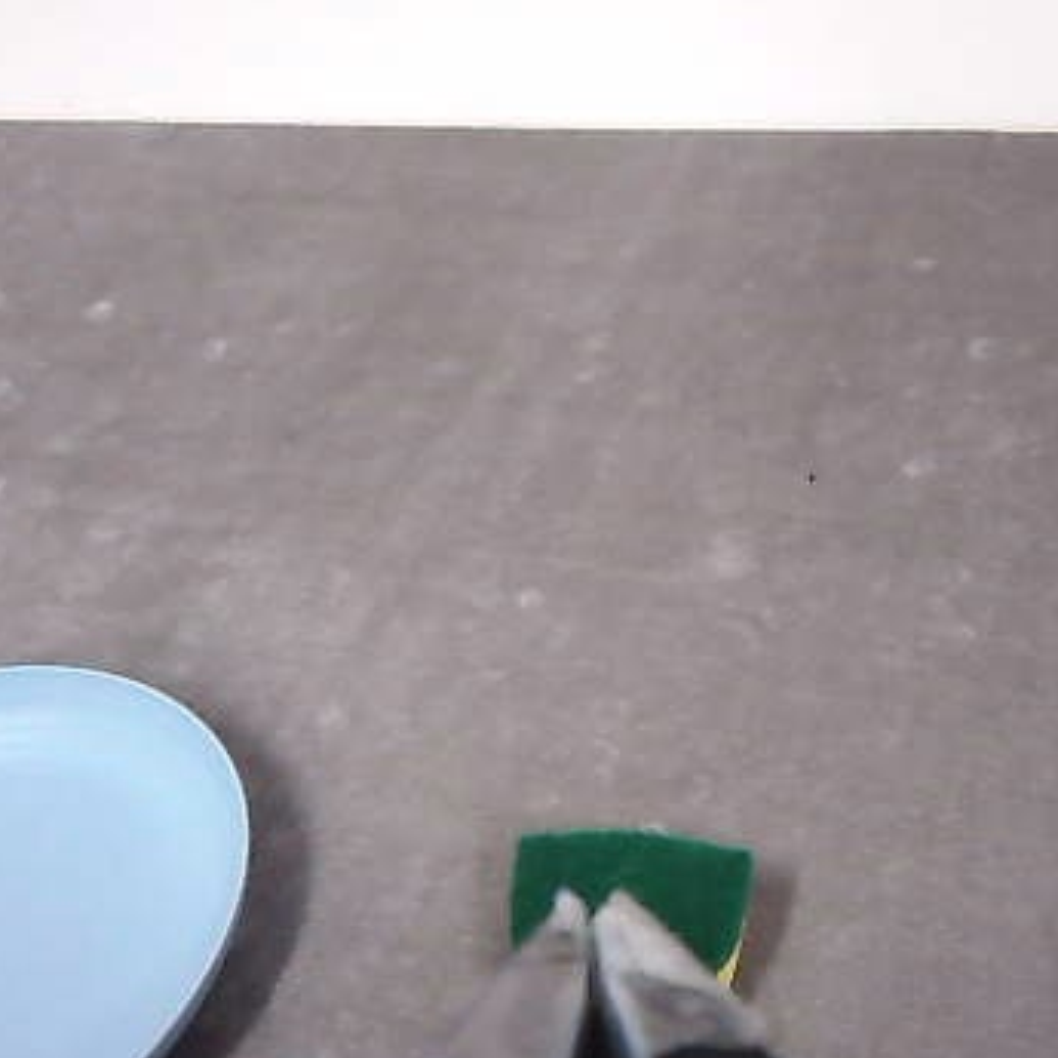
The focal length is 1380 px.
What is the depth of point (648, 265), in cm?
65.9
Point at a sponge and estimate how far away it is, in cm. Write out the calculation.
Pixel: (697, 881)
Opposite edges: (512, 874), (745, 915)
Size in the image = √((745 - 512)² + (915 - 874)²) = 237 px
Real size ≈ 6.5 cm
Distance = focal length · real size / size in the image = 1380 · 6.5 / 237 = 37.8 cm
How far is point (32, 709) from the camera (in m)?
0.470
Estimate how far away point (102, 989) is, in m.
0.401
